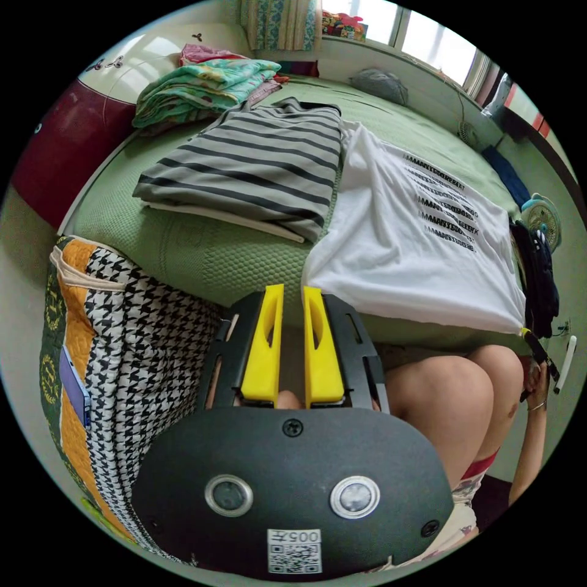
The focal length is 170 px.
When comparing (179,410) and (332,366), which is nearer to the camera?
(332,366)

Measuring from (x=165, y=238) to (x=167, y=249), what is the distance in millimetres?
19

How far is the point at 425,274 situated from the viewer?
9.98 inches

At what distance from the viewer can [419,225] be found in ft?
0.878

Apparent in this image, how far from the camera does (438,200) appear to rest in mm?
282

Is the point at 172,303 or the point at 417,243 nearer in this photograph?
the point at 417,243

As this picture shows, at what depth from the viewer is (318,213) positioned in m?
0.230

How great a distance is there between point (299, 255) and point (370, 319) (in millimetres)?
151

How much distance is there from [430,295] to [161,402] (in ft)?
2.083

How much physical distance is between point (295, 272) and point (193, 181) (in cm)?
20.7

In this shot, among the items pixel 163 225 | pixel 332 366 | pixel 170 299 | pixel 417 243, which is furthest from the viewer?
pixel 170 299

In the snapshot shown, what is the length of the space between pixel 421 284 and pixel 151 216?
494 millimetres

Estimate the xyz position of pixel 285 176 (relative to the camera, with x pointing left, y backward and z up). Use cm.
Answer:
(1.7, -22.8, 18.6)

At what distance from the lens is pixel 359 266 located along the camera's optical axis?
25.0 cm

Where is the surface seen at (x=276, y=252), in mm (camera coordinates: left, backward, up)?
(29, -242, 64)

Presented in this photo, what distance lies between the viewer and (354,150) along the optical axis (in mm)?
252

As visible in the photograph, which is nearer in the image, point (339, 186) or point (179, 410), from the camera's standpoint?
point (339, 186)

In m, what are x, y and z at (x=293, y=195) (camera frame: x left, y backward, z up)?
(0.005, -0.233, 0.151)

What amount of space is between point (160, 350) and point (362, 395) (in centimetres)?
43.8

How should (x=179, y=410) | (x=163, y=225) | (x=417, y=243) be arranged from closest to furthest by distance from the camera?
1. (x=163, y=225)
2. (x=417, y=243)
3. (x=179, y=410)

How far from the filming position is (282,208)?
0.727 feet

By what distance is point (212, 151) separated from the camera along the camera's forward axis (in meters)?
0.203

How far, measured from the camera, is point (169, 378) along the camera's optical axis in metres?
0.348
